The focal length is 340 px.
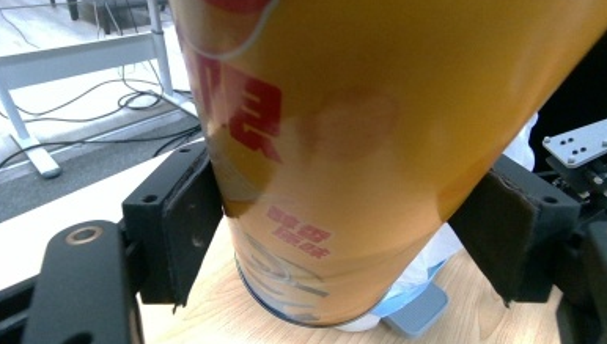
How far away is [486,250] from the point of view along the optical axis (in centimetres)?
8.7

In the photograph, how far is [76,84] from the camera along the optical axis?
6.869ft

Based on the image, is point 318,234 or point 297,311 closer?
point 318,234

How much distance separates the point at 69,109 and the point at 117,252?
2.185 meters

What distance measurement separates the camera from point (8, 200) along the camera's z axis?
1287 mm

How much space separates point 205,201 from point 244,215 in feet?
0.052

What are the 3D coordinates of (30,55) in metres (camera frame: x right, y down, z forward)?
(-1.163, -0.497, 1.467)

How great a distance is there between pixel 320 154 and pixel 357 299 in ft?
0.199

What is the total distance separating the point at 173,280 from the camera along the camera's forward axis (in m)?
0.076

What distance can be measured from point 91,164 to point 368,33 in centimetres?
172.1

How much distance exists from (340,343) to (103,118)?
1871 millimetres

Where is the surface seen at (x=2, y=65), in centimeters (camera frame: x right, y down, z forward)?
(-121.8, -43.4, 139.8)

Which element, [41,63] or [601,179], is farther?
[41,63]

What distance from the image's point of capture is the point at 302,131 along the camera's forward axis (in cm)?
5.1

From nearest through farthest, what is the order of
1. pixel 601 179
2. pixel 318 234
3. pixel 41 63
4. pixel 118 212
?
1. pixel 318 234
2. pixel 601 179
3. pixel 118 212
4. pixel 41 63

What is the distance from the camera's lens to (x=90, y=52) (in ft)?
5.356

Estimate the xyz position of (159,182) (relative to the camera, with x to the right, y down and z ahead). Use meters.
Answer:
(-0.033, 0.003, 0.079)

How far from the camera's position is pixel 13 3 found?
3.158 meters

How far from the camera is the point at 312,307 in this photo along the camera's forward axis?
0.331 feet

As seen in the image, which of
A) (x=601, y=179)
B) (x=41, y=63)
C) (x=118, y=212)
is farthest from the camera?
(x=41, y=63)

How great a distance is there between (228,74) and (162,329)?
343 millimetres

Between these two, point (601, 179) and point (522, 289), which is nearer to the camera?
point (522, 289)

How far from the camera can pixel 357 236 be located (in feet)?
0.232
